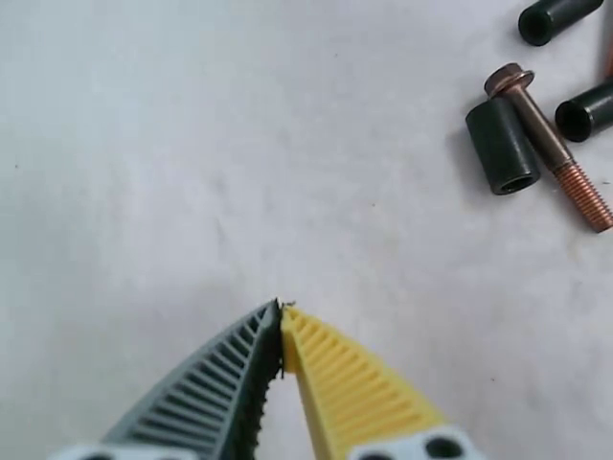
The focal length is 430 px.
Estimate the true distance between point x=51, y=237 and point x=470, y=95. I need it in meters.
Roughly 0.182 meters.
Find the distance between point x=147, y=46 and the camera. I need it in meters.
It's roughly 0.203 meters from the lens.
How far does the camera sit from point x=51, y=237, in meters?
That's 0.171 meters.
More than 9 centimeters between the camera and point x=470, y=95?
yes
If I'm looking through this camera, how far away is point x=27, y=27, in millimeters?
Estimated at 210 millimeters.
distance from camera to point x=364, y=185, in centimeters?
Point x=364, y=185 sits about 17.4 centimeters away.
